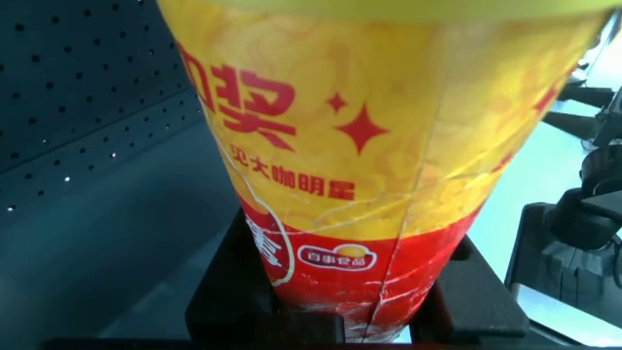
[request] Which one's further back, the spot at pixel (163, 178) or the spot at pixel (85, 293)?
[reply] spot at pixel (163, 178)
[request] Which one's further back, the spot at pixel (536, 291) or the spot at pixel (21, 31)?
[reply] spot at pixel (536, 291)
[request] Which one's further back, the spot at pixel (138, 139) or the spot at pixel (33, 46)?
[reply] spot at pixel (138, 139)
